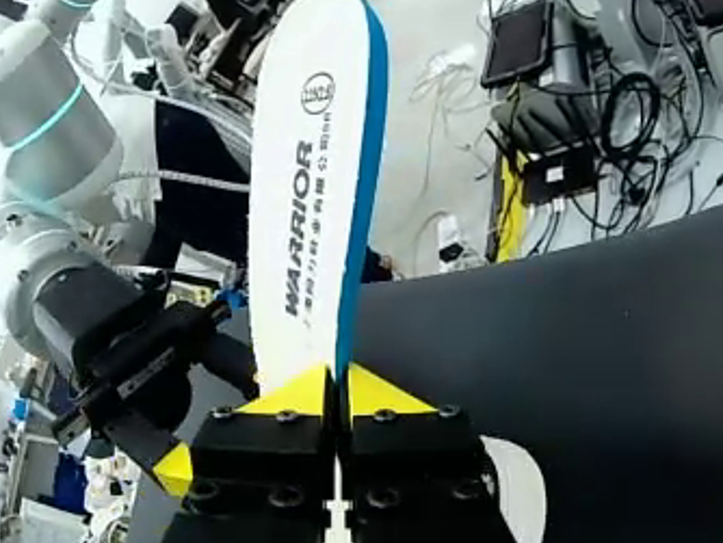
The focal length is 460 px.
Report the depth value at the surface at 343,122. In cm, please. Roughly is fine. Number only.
11
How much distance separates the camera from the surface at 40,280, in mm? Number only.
248
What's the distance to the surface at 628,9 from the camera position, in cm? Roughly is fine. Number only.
79
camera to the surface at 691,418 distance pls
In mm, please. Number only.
172
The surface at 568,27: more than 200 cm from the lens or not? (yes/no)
no
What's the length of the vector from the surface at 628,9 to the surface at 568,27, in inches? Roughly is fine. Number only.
7
